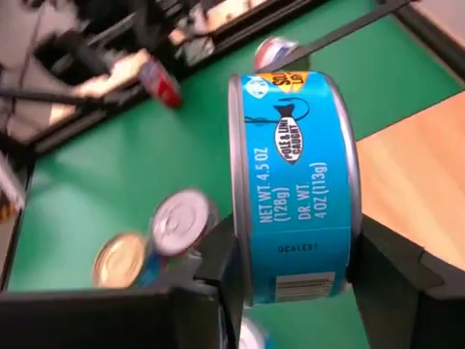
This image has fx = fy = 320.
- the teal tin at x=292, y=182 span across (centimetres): 3.5
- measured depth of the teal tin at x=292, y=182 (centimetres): 8.7
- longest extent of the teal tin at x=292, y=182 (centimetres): 7.4
